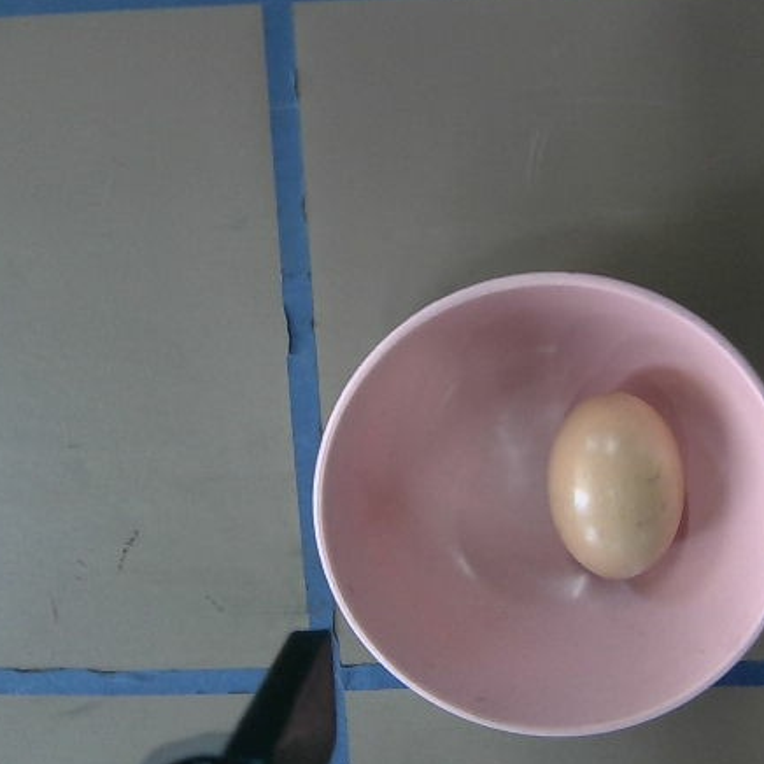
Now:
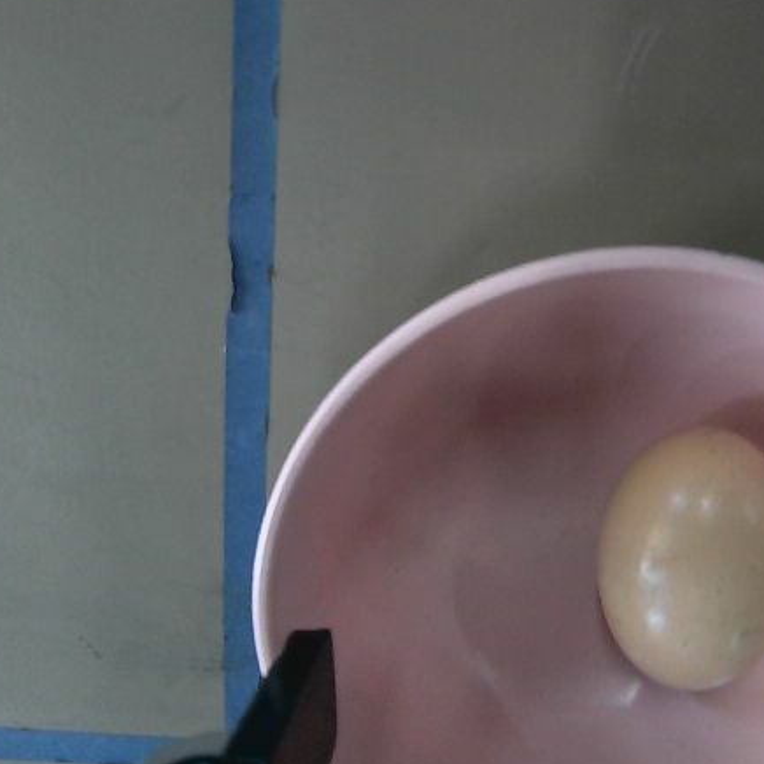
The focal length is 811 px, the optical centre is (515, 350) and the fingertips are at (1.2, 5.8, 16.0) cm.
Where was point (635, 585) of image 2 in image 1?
[570, 506]
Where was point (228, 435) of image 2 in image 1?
[295, 439]
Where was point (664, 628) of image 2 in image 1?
[591, 532]
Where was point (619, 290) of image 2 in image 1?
[532, 302]
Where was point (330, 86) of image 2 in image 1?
[339, 197]
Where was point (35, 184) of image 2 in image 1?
[157, 284]
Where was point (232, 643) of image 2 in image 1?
[312, 592]
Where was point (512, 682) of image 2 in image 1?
[501, 587]
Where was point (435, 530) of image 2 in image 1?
[440, 482]
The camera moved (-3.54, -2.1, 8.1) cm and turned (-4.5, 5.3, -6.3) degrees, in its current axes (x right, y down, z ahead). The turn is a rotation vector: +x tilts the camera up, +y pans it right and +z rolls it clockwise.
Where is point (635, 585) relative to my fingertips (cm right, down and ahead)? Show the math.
Match in image 1: (570, 506)
Lens distortion: small
Corrected for the turn = (570, 506) rotated by (4.5, -5.3, 6.3) degrees = (481, 442)
Disparity in x = 481 - 635 = -154 px
Pixels from centre = 481 - 515 = -34 px
Depth = (focal length × move right - pixels from centre × move ahead) / disparity = (811 × (-3.54) - (-34) × 8.1) / (-154) = (-2870.94 - (-275.4)) / (-154) = -2595.54 / (-154) = 16.9 cm
Right of the camera = (x - centre x) × depth / focal length = (635 - 515) × 16.9 / 811 = 2.5 cm
Down from the camera = (y - centre y) × depth / focal length = (585 - 350) × 16.9 / 811 = 4.9 cm
Offset = (right, down, depth) - fingertips = (2.5, 4.9, 16.9) - (1.2, 5.8, 16.0) = (1.3, -0.9, 0.9) cm
Between the fingers? maybe
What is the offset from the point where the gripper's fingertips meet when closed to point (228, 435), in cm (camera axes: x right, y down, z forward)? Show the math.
Match in image 1: (295, 439)
Lens distortion: small
Corrected for the turn = (295, 439) rotated by (4.5, -5.3, 6.3) degrees = (208, 347)
Disparity in y = 347 - 435 = -88 px
Pixels from centre = 347 - 350 = -3 px
Depth = (focal length × move down - pixels from centre × move ahead) / disparity = (811 × (-2.1) - (-3) × 8.1) / (-88) = (-1703.1 - (-24.3)) / (-88) = -1678.8 / (-88) = 19.1 cm
Right of the camera = (x - centre x) × depth / focal length = (228 - 515) × 19.1 / 811 = -6.8 cm
Down from the camera = (y - centre y) × depth / focal length = (435 - 350) × 19.1 / 811 = 2.0 cm
Offset = (right, down, depth) - fingertips = (-6.8, 2.0, 19.1) - (1.2, 5.8, 16.0) = (-8.0, -3.8, 3.1) cm
Between the fingers? no
